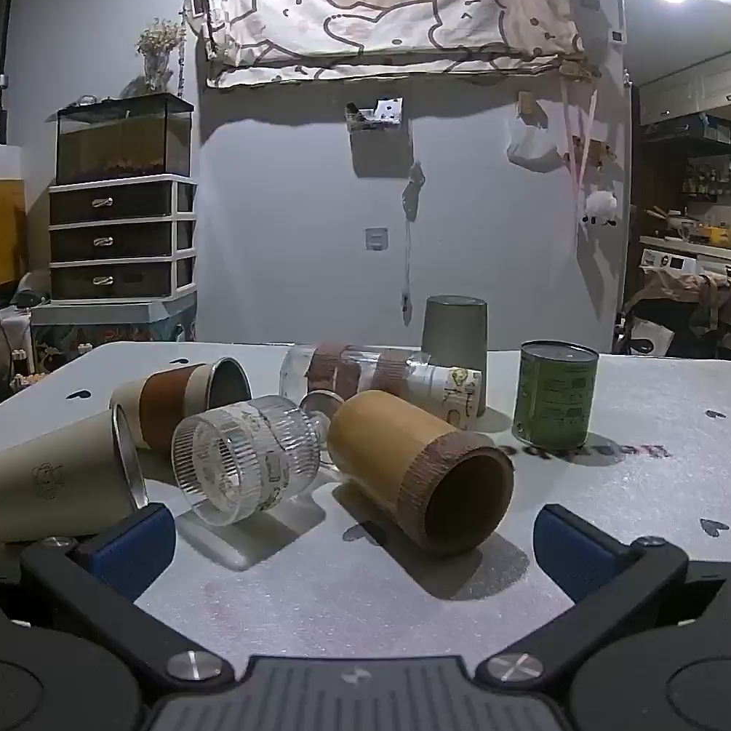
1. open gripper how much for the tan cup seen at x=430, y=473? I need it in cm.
6.6 centimeters
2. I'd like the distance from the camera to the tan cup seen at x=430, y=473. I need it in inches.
11.7 inches
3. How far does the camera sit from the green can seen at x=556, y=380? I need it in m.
0.448 meters
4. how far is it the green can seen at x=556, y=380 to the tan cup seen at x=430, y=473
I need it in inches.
8.2 inches
